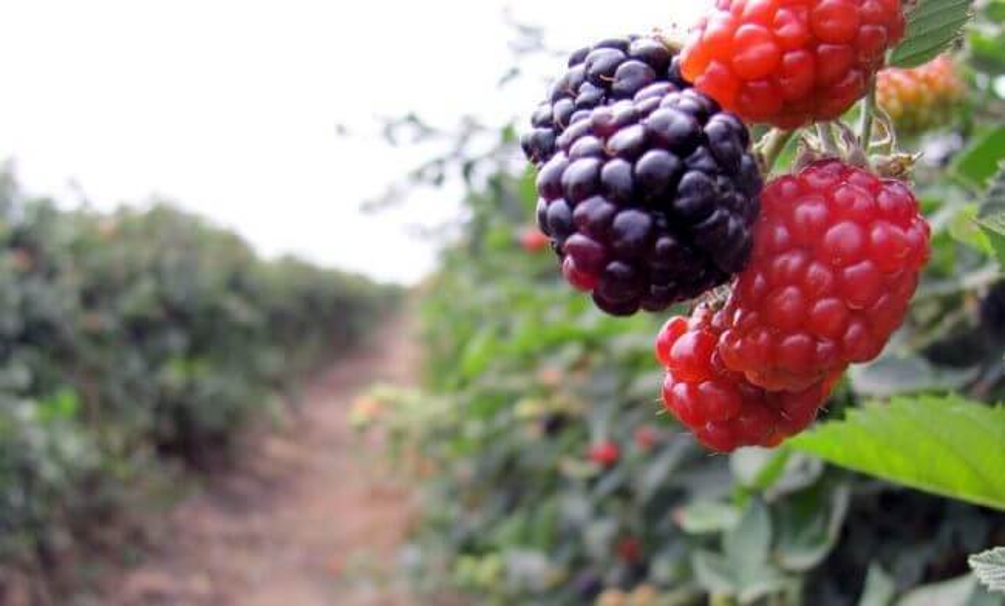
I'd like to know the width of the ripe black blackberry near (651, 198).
roughly 2.2 cm
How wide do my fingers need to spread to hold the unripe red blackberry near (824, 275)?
roughly 1.7 cm
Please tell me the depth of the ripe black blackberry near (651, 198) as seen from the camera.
roughly 14.9 cm
